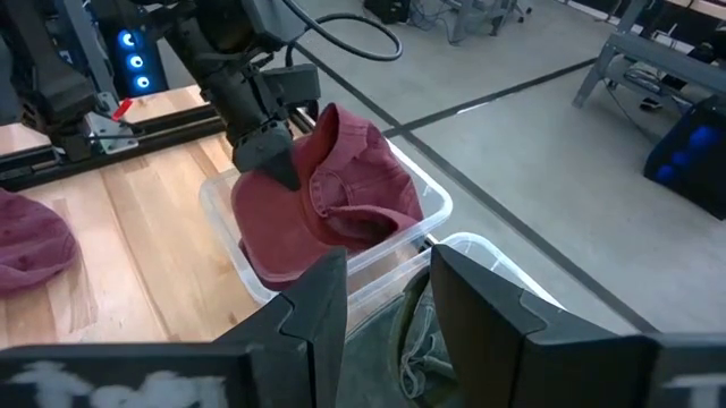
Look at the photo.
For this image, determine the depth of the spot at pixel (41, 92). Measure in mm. about 476 mm
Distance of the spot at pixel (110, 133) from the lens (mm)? about 636 mm
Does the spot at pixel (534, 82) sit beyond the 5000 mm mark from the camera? no
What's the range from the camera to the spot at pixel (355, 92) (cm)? about 252 cm
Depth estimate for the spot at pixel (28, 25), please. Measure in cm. about 45 cm
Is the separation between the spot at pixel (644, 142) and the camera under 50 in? no
